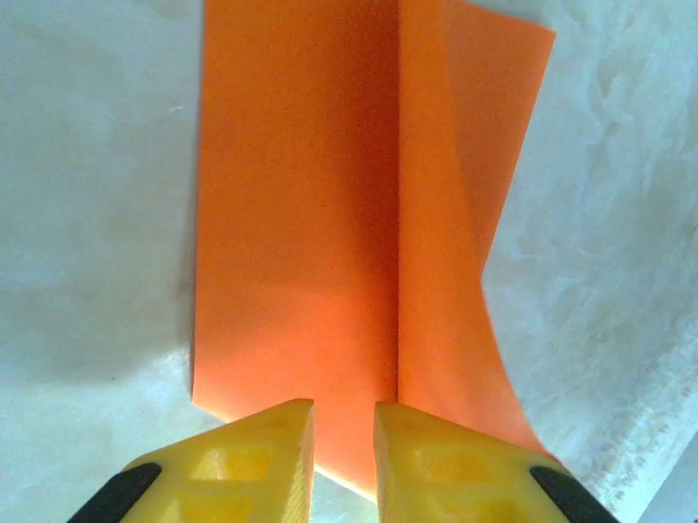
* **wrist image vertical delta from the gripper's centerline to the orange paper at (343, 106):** up 6 centimeters
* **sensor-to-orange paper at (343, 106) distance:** 10 centimeters
